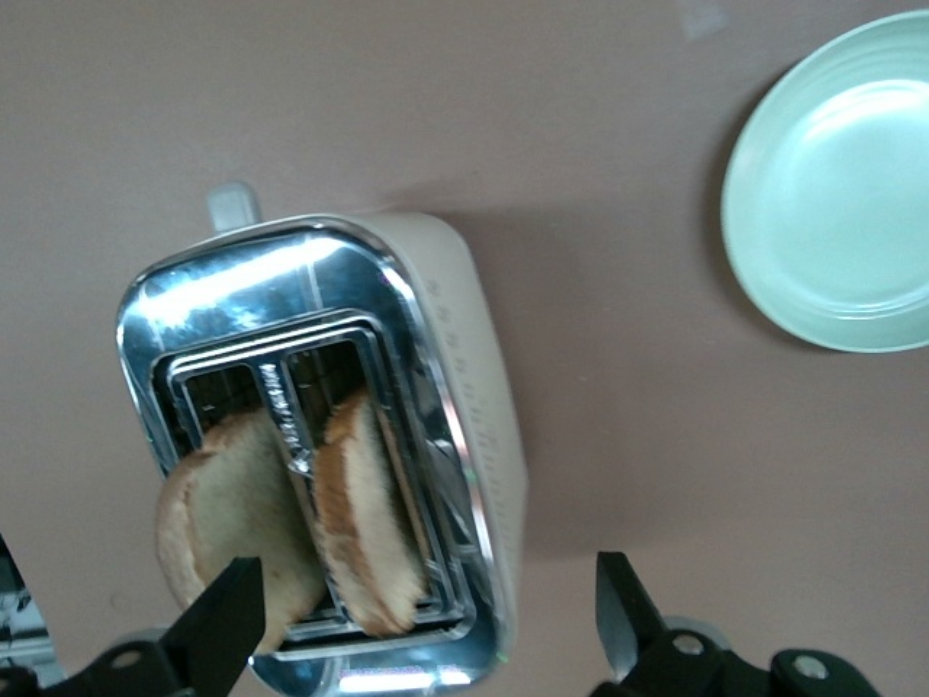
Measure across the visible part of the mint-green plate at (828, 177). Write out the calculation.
Real size ≈ 18.4 cm
Edges: (825, 45), (825, 346)
Size in pixels = 346 − 45 = 301 px
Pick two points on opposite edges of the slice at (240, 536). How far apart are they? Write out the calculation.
Real size ≈ 6.6 cm
Edges: (160, 563), (302, 517)
Size in pixels = √((302 − 160)² + (563 − 517)²) = 149 px
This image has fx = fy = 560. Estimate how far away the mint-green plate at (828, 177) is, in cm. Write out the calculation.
Distance = focal length × real size ÷ size in pixels = 560 × 18.4 ÷ 301 = 34.2 cm
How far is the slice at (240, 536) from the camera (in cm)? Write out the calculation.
Distance = focal length × real size ÷ size in pixels = 560 × 6.6 ÷ 149 = 24.8 cm
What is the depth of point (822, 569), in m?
0.433
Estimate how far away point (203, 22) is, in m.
0.390
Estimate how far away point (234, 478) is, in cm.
25.3
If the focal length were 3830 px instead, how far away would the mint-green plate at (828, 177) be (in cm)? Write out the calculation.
Distance = focal length × real size ÷ size in pixels = 3830 × 18.4 ÷ 301 = 234.1 cm
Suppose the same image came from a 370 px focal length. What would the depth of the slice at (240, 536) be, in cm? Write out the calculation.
Distance = focal length × real size ÷ size in pixels = 370 × 6.6 ÷ 149 = 16.4 cm
